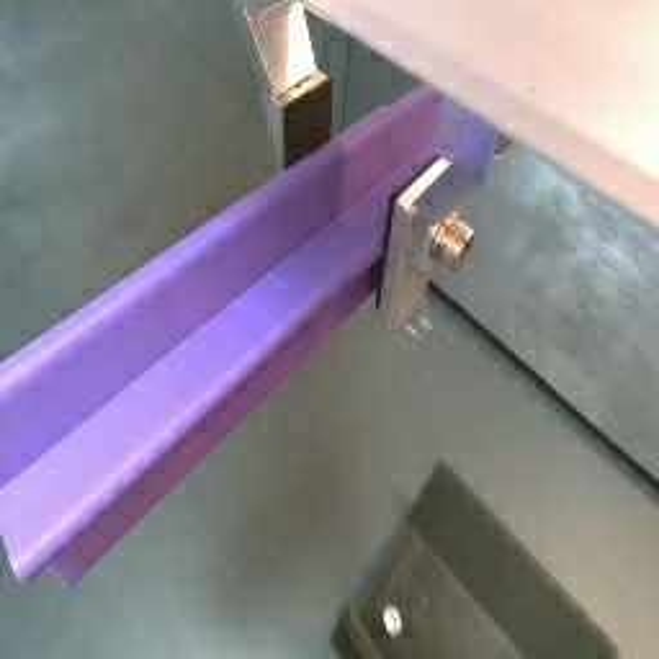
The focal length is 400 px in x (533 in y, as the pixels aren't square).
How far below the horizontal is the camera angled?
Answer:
53 degrees
